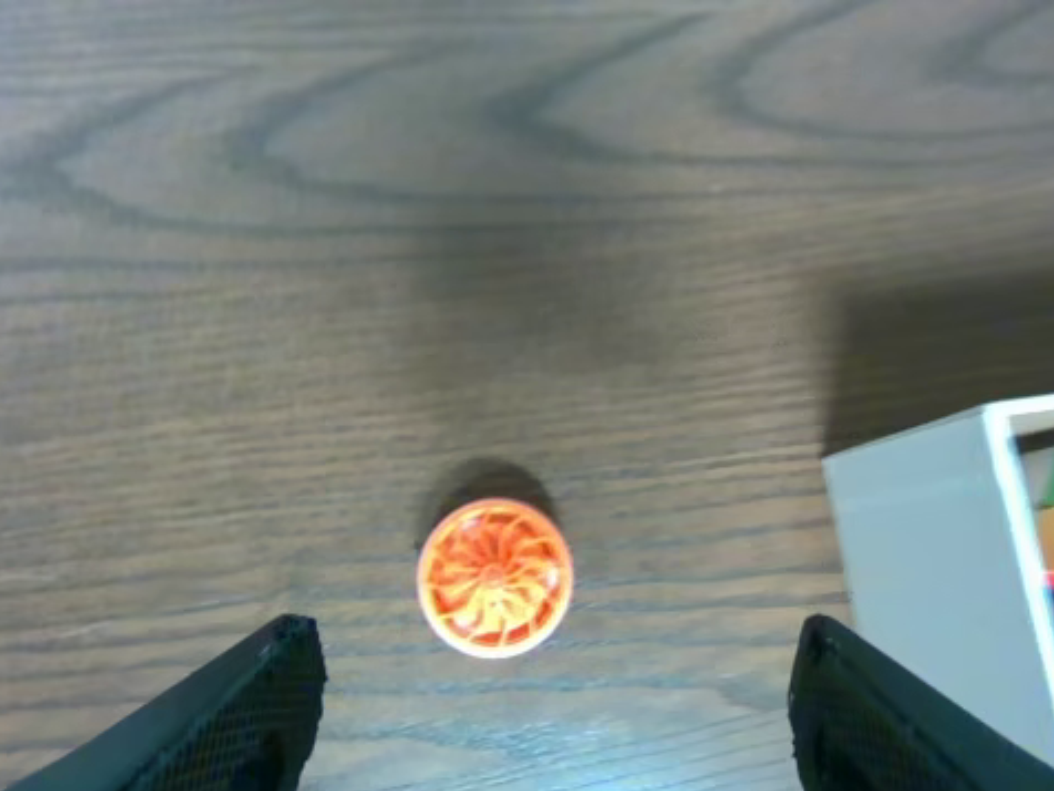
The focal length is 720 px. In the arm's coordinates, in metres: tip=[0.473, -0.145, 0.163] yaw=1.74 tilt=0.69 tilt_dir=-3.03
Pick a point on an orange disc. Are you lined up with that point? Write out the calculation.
Orange disc: at (497, 561)
Spot straight below the gripper: (518, 605)
Offset right in the picture ~ -0.008 m
Offset up in the picture ~ 0.014 m
Picture right, in the arm's axes = (cos(yaw), sin(yaw)) = (cos(1.74), sin(1.74)) = (-0.168, 0.986)
Picture up, in the arm's axes = (-sin(yaw), cos(yaw)) = (-0.986, -0.168)
Move = offset right * picture right + offset up * picture up = -0.008 * (-0.168, 0.986) + 0.014 * (-0.986, -0.168) = (-0.012, -0.010) m
Target = tip + move = (0.473, -0.145) + (-0.012, -0.010) = (0.461, -0.155) m
Length of the move = sqrt((-0.012)**2 + (-0.010)**2) = 0.016 m
Lined up (within 0.02 m)? 0.016 < 0.02, so yes
